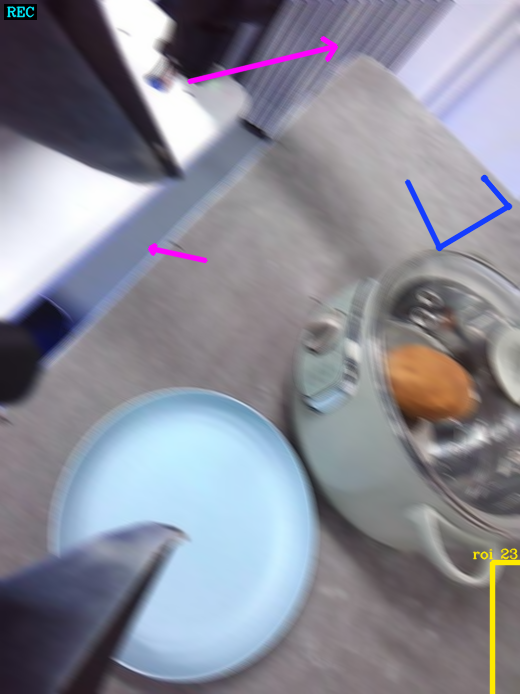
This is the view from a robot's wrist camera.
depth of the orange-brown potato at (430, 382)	0.42 metres.
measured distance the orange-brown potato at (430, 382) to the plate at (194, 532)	0.23 metres.
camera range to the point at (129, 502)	0.36 metres.
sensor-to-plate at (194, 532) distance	0.38 metres.
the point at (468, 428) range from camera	0.49 metres.
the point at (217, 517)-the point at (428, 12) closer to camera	The point at (217, 517).
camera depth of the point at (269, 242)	0.53 metres.
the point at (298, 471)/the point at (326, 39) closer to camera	The point at (298, 471).
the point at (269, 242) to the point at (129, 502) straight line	0.30 metres.
